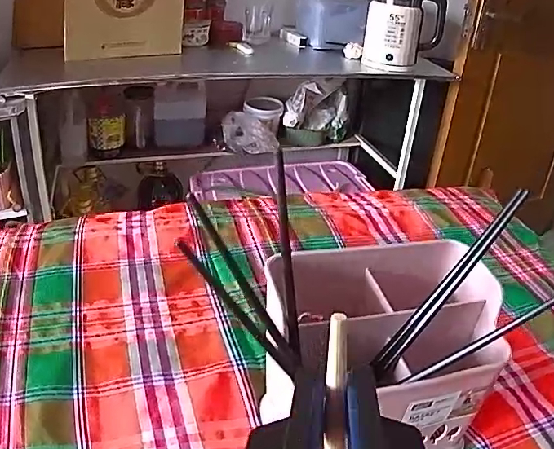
Between the plaid cloth at pixel x=34, y=376 and the pink holder at pixel x=458, y=384, what's the distance in inches?
Approximately 13.2 inches
Could you check which is nearer to the camera, the point at x=42, y=347 or the pink holder at pixel x=458, y=384?
The pink holder at pixel x=458, y=384
The plaid cloth at pixel x=34, y=376 — depth in inches?
Approximately 14.9 inches
Is the point at x=190, y=46 set back farther from the camera than the point at x=294, y=11? Return a boolean.
False
Determine whether the point at x=64, y=353 is located at a distance greater than 7 inches from the camera. Return a boolean.
True
Between the point at x=486, y=213 and the point at x=551, y=139, which is further from where the shot was taken?
The point at x=551, y=139
How far away from the viewer does the point at x=122, y=202 sit in inches?
Approximately 63.0 inches
